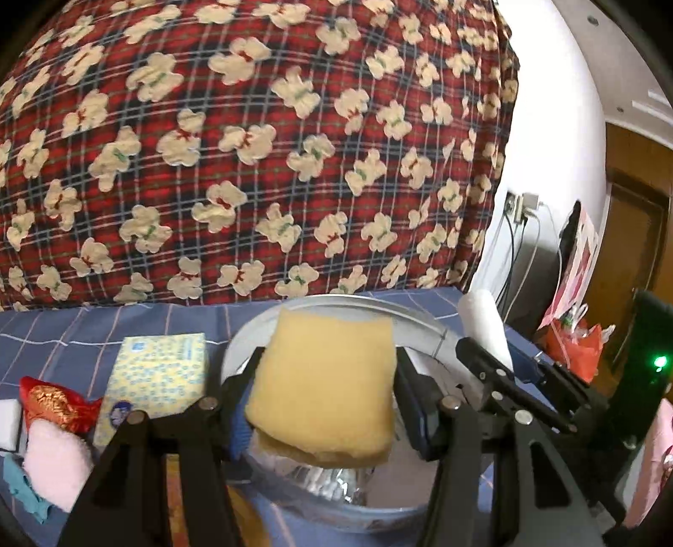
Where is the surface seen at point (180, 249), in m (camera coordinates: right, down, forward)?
(-0.219, -0.036, 0.318)

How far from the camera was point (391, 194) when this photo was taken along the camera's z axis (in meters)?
0.446

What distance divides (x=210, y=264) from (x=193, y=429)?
333 millimetres

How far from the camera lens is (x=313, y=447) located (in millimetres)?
75

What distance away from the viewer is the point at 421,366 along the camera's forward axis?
0.309m

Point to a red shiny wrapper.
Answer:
(58,404)

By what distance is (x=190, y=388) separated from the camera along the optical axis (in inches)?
6.32

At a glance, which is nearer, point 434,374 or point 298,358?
point 298,358

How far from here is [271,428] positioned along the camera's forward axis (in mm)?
77

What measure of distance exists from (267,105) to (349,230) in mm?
247

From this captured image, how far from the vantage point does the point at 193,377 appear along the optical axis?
17.2 cm

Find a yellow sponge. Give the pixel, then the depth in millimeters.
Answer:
[324, 387], 92 millimeters

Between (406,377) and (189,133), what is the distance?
342 millimetres

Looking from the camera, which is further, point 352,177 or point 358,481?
point 352,177

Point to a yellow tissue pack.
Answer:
[155,379]

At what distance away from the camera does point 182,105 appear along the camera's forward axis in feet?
0.747

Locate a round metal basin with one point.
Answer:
(337, 512)

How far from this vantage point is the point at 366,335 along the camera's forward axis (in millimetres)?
116

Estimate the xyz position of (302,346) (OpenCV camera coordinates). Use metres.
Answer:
(-0.014, 0.031, 0.105)

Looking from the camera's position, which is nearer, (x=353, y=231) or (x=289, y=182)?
(x=289, y=182)

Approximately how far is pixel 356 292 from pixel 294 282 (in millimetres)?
133
